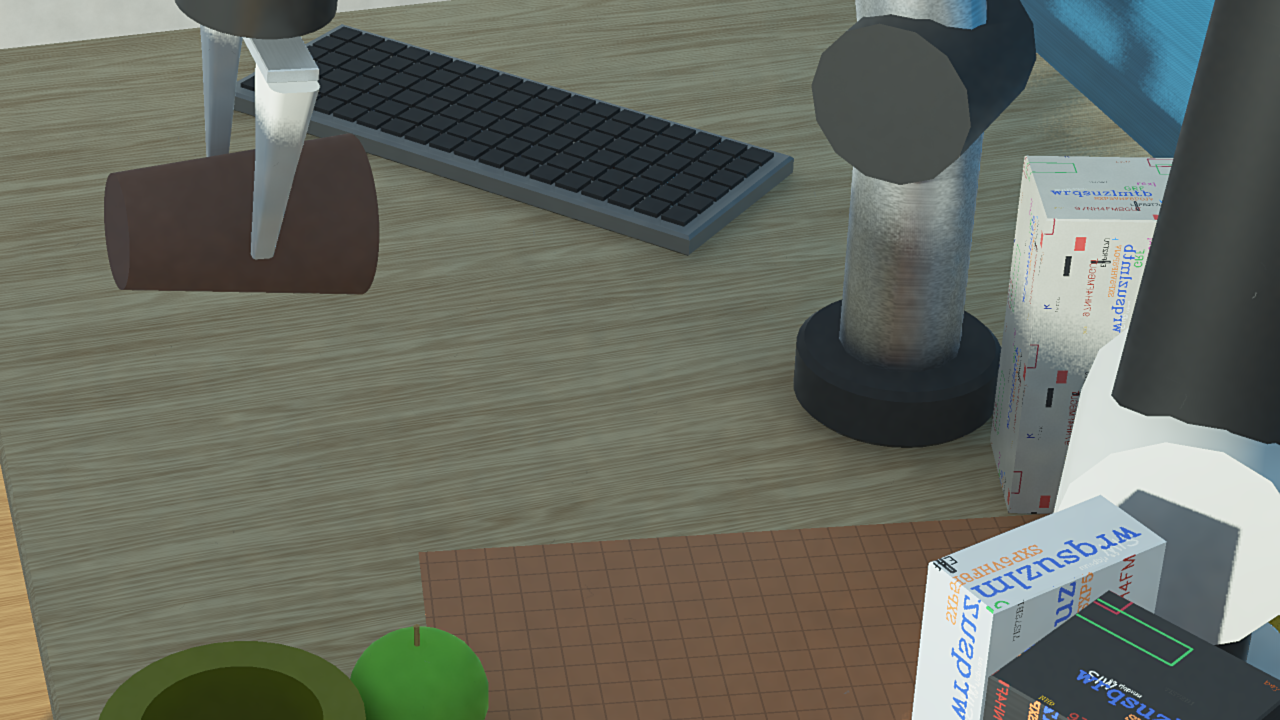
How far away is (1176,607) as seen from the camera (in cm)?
101.4

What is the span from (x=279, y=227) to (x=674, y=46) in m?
0.705

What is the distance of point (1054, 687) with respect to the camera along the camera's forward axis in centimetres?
81.4

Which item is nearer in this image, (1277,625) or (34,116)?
(1277,625)

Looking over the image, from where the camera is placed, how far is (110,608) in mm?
1163

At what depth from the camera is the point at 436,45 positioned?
5.624 feet

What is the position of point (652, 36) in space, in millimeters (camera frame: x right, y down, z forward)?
(9, -228, 1737)

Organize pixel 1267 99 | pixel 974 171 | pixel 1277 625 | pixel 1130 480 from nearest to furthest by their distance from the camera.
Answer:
1. pixel 1267 99
2. pixel 1130 480
3. pixel 1277 625
4. pixel 974 171

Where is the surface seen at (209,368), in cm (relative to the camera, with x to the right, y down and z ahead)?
(-23.6, 0.5, 134.6)

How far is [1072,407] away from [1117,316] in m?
0.055

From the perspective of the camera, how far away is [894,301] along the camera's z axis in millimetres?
1274

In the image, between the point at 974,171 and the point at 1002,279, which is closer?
the point at 974,171

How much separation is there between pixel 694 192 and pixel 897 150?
0.303 meters

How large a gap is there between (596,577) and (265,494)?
0.181 meters

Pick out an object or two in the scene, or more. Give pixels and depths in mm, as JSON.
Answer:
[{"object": "keyboard", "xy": [533, 140], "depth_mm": 1555}]

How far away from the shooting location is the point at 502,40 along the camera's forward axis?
1724 mm

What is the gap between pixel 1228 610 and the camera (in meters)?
1.008

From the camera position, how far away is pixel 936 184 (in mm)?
1238
